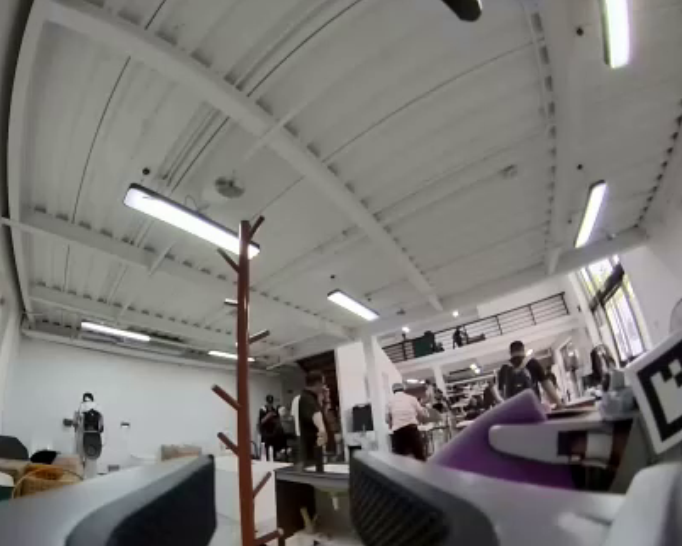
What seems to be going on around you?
Several people are standing or working around the room, but no clear task for the gripper can be seen.

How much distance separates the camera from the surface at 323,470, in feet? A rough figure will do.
4

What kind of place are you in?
A large, high-ceilinged indoor workspace

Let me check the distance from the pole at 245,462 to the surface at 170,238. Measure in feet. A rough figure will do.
8

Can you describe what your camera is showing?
I see a bright room with a white beamed ceiling and strip lights, a brown pole with pegs in front of me, several people in the background, and a purple object and a black-and-white marker on the right.

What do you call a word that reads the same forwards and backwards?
A word that reads the same in both directions is called a palindrome.

